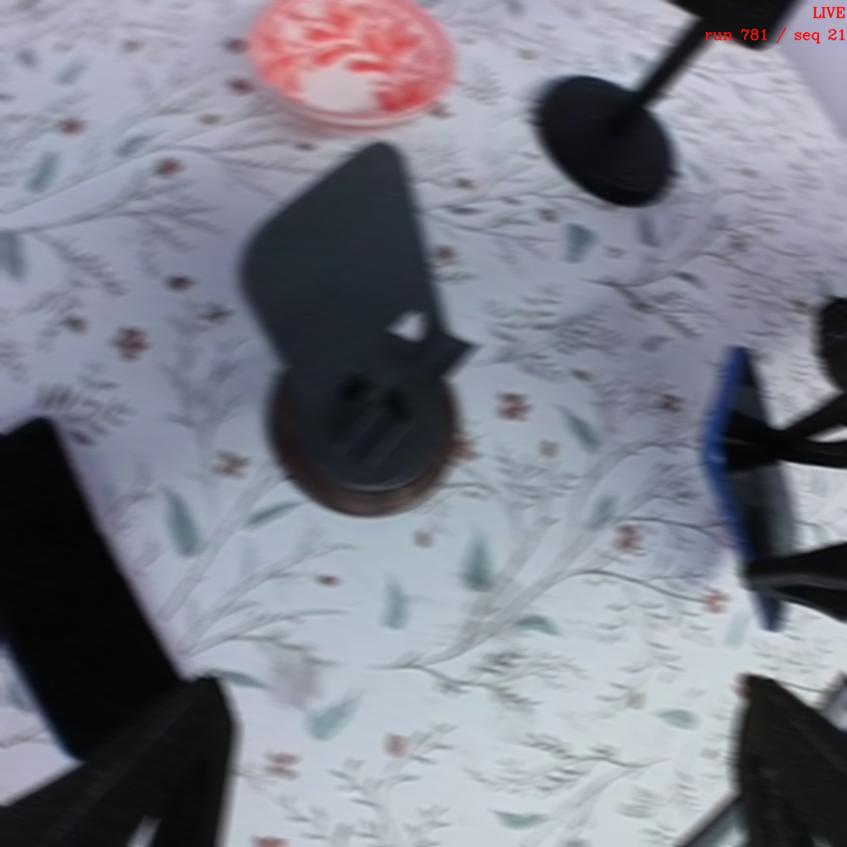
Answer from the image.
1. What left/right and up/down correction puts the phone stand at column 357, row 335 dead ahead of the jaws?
4cm left and 3cm up
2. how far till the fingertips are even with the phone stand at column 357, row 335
around 13cm
